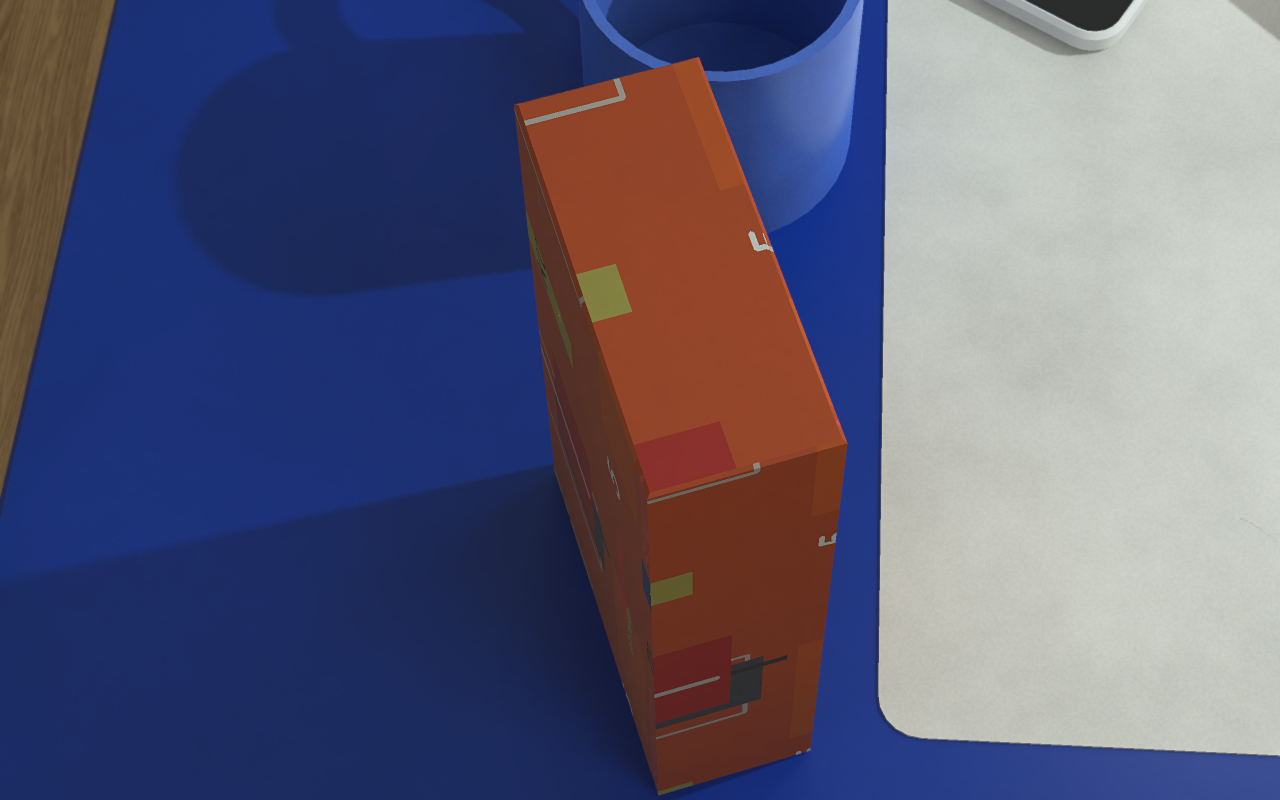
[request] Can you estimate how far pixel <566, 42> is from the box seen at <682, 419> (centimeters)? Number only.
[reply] 27.5
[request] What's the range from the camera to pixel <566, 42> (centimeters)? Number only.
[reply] 72.1
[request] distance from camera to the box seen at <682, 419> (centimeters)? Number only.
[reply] 47.0
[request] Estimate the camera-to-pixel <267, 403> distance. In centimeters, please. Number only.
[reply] 66.6
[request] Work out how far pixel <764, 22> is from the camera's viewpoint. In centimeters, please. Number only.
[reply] 71.3
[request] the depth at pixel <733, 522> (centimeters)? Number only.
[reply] 48.3
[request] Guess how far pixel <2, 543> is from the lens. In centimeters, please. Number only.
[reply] 64.8
